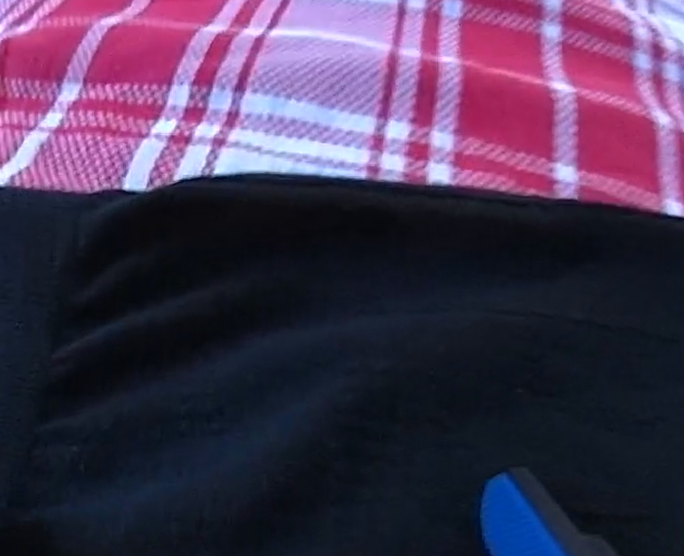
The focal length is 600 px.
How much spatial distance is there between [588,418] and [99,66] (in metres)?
0.189

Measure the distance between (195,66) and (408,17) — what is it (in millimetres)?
85

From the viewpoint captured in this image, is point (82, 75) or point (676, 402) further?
point (82, 75)

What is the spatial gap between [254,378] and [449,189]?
7.3 cm

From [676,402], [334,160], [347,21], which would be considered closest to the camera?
[676,402]

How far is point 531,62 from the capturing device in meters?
0.208

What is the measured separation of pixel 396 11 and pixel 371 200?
10.8 cm

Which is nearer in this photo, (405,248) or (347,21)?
(405,248)

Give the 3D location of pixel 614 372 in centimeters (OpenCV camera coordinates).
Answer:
(6.9, 2.2, 13.8)

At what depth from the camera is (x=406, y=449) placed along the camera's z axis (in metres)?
0.120

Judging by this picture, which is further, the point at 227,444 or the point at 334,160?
the point at 334,160

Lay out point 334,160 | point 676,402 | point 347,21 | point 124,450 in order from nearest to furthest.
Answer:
point 124,450 < point 676,402 < point 334,160 < point 347,21

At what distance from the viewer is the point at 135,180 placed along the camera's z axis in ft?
0.535

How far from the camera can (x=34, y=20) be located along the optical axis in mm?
208

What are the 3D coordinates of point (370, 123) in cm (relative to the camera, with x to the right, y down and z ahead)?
(1.0, -4.8, 18.2)

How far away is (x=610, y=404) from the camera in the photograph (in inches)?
5.23

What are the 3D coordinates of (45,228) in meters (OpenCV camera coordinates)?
(-0.074, -0.013, 0.137)

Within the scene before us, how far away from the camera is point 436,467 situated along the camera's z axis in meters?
0.119

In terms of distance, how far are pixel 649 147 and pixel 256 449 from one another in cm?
16.9

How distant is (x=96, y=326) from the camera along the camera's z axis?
127 millimetres

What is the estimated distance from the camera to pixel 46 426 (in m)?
0.114

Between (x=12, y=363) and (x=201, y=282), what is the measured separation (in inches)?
1.90

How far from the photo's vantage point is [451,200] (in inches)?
6.04
